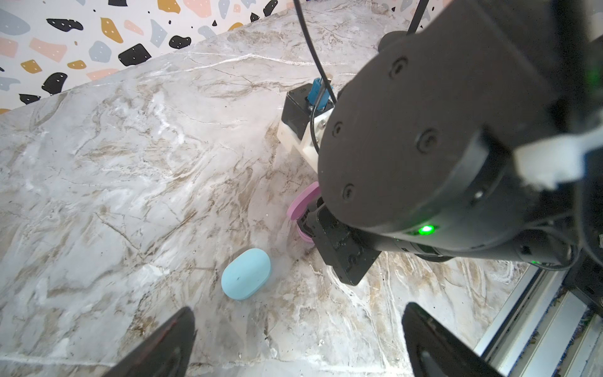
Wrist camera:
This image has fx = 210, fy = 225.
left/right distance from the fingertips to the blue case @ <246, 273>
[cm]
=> That's 5.6 cm to the left.
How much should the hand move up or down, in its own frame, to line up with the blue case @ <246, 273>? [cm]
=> Shift 9.0 cm down.
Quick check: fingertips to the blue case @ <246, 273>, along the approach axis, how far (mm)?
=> Roughly 117 mm ahead of the tips.
